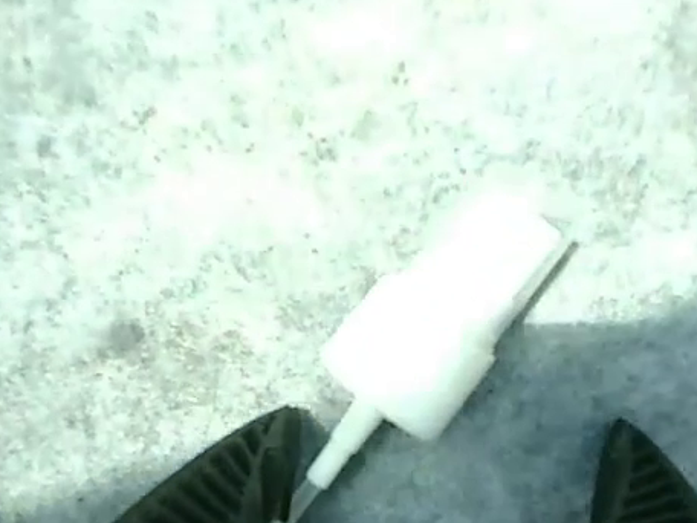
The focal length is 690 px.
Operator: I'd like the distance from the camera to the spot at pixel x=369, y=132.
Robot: 11.8 centimeters
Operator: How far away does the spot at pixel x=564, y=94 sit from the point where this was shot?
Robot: 11.5 centimeters
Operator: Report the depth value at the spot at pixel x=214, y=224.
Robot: 12.1 centimeters
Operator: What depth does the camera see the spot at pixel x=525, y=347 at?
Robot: 11.7 centimeters
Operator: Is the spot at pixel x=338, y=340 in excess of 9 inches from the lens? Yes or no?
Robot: no
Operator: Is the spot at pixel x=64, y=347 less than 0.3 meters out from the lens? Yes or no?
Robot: yes
